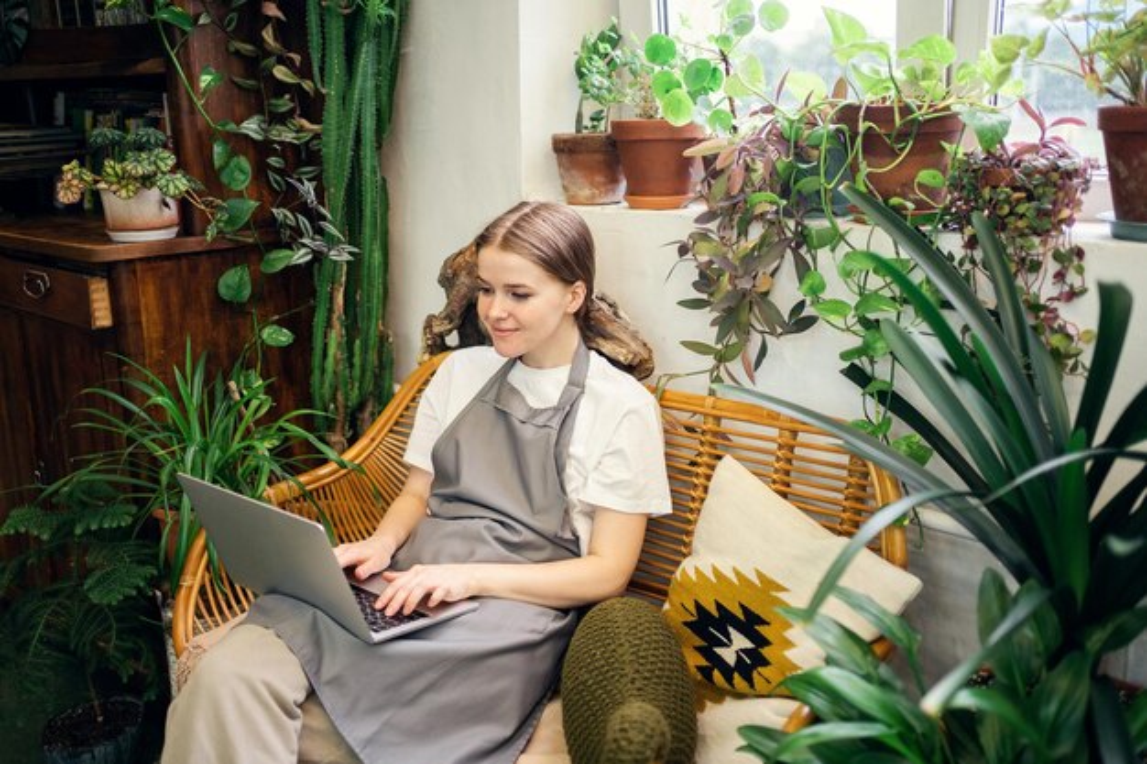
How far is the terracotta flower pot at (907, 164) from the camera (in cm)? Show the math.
Edge pixels: (836, 121), (961, 121)
Physical size ≈ 20.9 cm
Apparent size = 961 - 836 = 125 px
Focal length ≈ 1070 px
Depth = focal length * physical size / apparent size = 1070 * 20.9 / 125 = 178.9 cm
